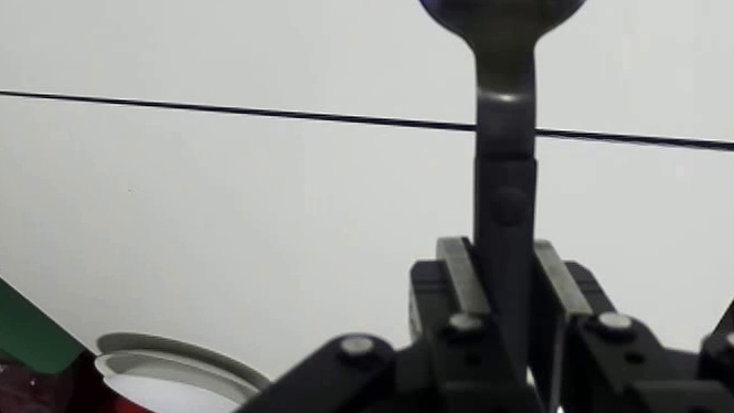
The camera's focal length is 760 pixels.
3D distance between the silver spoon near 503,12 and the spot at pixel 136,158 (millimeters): 463
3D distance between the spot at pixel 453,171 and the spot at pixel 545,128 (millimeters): 78
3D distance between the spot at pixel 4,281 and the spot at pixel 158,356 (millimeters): 219
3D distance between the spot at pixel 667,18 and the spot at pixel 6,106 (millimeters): 441
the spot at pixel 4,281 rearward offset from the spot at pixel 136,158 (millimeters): 398
